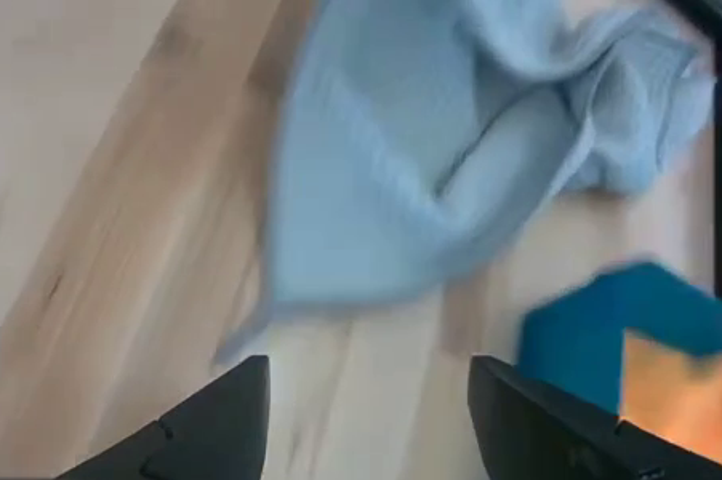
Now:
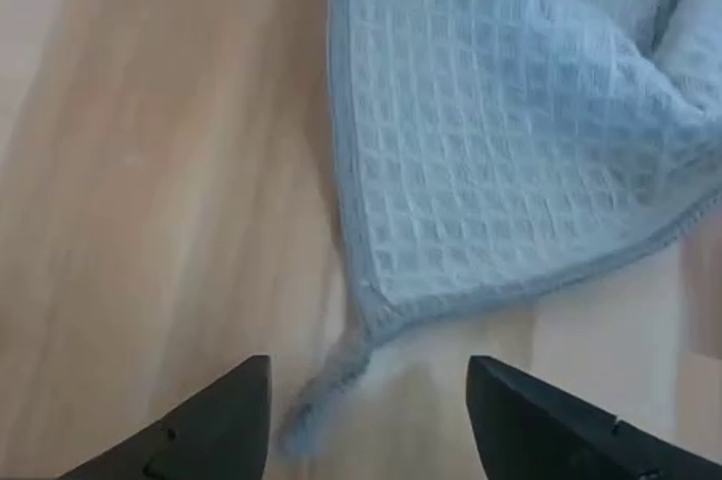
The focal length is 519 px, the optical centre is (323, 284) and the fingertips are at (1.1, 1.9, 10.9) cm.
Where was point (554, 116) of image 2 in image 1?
[383, 215]
